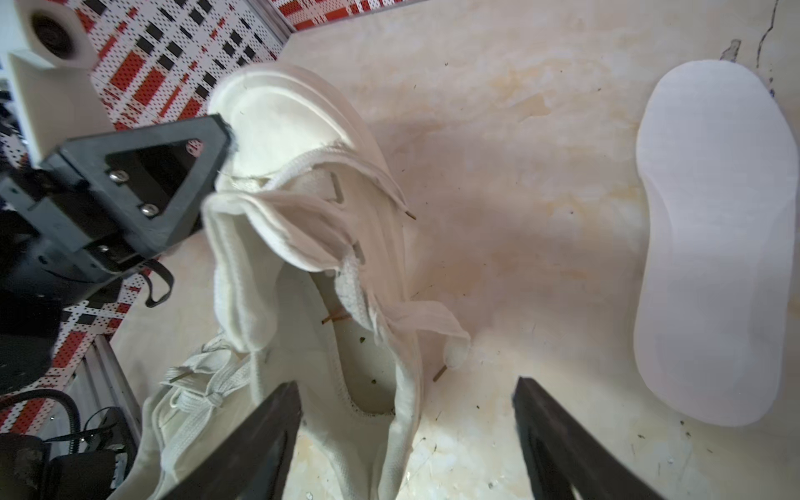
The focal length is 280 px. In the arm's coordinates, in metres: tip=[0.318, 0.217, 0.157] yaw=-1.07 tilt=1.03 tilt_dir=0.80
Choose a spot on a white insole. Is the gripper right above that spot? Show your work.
White insole: pixel (713, 242)
Going straight down, the gripper lands at: (489, 409)
Error right in the image ≈ 0.160 m
Error up in the image ≈ 0.090 m
Image right, in the arm's axes = (cos(yaw), sin(yaw)) = (cos(-1.07), sin(-1.07)) = (0.480, -0.877)
Image up, in the arm's axes = (-sin(yaw), cos(yaw)) = (0.877, 0.480)
Move = error right × image right + error up × image up = 0.160 × (0.480, -0.877) + 0.090 × (0.877, 0.480) = (0.156, -0.097) m
Target = tip + move = (0.318, 0.217) + (0.156, -0.097) = (0.474, 0.120) m
Length of the move = √(0.156² + (-0.097)²) = 0.184 m
Lined up (within 0.02 m)? 0.184 ≥ 0.02, so no
